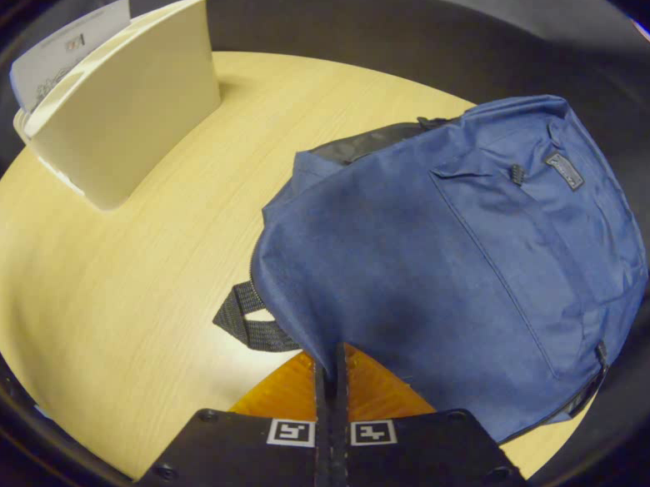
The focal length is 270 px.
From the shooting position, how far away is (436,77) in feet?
1.09

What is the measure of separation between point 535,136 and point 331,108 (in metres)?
0.24

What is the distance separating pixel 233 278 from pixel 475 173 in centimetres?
22.9

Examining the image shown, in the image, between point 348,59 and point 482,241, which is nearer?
point 482,241

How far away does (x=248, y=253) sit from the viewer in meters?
0.22

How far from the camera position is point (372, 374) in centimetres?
10.8

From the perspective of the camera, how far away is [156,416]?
6.09 inches

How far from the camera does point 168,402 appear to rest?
16.2 centimetres

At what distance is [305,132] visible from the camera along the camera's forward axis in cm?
27.6

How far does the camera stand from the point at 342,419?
0.07m

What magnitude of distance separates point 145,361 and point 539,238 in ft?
1.16

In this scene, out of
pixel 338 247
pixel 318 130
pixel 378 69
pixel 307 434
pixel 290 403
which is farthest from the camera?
pixel 378 69

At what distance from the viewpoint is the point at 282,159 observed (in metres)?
0.26

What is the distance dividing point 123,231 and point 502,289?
13.79 inches

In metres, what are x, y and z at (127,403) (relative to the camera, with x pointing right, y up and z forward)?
(-0.183, -0.164, 0.157)

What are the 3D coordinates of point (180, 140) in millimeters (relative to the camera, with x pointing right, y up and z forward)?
(-174, 144, 278)

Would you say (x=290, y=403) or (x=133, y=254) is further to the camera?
(x=133, y=254)

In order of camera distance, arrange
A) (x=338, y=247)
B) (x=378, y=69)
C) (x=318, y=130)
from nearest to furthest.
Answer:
(x=338, y=247)
(x=318, y=130)
(x=378, y=69)

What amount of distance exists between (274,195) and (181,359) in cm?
17.9

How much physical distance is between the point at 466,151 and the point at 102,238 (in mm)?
387

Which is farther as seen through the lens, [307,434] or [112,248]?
[112,248]

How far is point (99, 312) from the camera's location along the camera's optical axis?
0.645 ft

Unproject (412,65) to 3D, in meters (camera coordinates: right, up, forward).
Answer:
(0.136, 0.321, 0.332)
